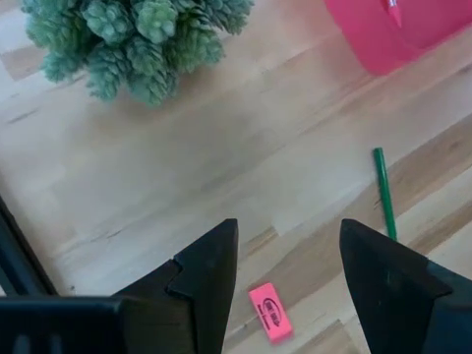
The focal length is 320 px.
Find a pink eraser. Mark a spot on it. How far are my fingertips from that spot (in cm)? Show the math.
Where the fingertips would meet: at (295, 235), depth ~ 11.0 cm
Pink eraser: at (271, 312), depth ~ 26.7 cm
Ahead = object depth - fingertip depth = 26.7 - 11.0 = 15.7 cm
Right of the fingertips ~ -0.6 cm
Down from the fingertips ~ 9.2 cm
Straight-line distance = sqrt(ahead**2 + right**2 + down**2) = sqrt(15.7**2 + (-0.6)**2 + 9.2**2) = 18.2 cm
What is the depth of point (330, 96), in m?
0.299
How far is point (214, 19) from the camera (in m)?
0.195
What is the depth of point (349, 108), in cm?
30.1
